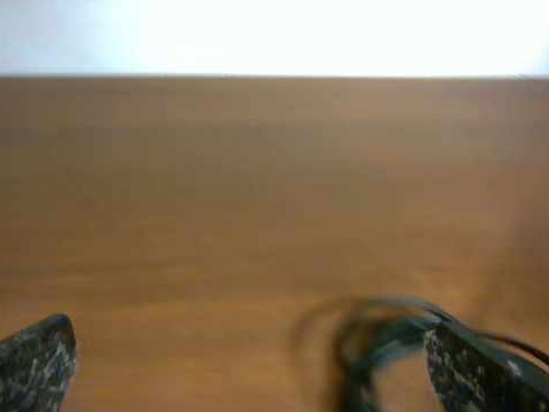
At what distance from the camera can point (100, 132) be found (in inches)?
17.85

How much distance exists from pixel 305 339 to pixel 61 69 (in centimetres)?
54.6

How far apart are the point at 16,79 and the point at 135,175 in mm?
307

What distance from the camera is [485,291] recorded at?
13.15 inches

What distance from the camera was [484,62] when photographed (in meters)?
0.678

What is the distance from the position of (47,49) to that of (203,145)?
12.15 inches

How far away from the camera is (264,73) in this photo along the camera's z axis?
24.40 inches

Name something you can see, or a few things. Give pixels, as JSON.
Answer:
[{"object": "cables", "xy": [379, 335]}]

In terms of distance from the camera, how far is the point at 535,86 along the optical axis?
68.2 centimetres

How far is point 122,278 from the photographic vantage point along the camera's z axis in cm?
30.4

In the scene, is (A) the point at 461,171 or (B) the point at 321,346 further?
(A) the point at 461,171

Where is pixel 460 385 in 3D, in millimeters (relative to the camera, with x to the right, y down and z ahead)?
(42, 41, 85)

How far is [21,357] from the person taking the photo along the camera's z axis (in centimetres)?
7.0

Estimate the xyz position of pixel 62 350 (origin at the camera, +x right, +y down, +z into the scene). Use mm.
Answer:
(-51, 35, 86)

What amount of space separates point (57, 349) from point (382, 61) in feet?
2.188

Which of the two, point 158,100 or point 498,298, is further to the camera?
point 158,100

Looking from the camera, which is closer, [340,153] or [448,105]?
[340,153]

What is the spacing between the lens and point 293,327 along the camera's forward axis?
28.9 centimetres
